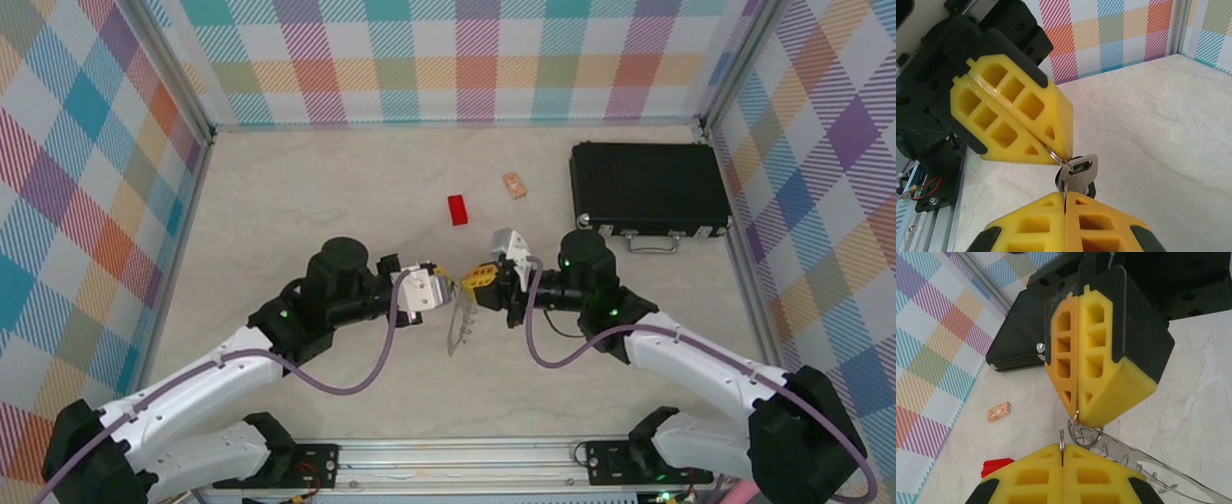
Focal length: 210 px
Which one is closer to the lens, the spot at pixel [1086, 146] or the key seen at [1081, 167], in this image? key seen at [1081, 167]
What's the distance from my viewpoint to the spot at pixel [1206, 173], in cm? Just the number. 33.5
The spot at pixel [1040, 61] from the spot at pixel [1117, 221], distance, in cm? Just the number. 12.6
